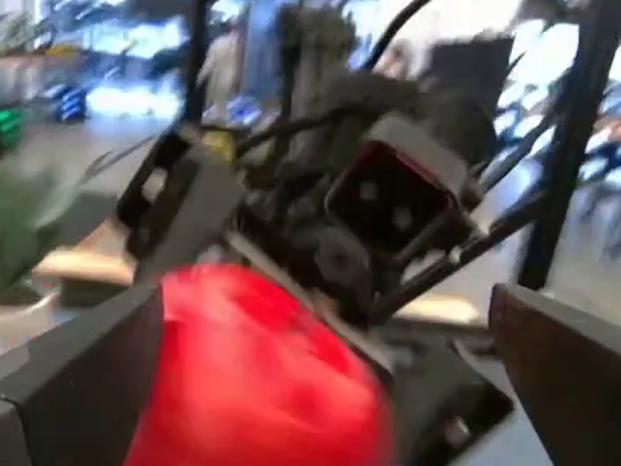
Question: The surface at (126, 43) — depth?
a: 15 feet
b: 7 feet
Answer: a

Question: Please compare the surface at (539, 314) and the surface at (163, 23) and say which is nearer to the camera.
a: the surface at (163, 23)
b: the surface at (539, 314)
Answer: b

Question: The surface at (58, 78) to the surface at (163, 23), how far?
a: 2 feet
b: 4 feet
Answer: b

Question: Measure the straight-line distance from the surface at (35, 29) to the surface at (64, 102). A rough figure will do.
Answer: 2 feet

